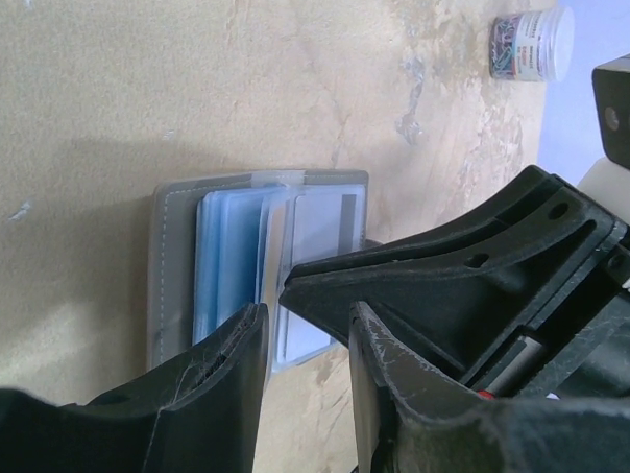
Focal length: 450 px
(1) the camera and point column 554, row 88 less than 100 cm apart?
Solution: Yes
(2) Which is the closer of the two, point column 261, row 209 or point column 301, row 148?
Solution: Point column 261, row 209
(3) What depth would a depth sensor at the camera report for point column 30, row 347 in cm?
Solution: ~14.3 cm
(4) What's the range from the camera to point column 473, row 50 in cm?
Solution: ~35.9 cm
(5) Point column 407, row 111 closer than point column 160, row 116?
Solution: No
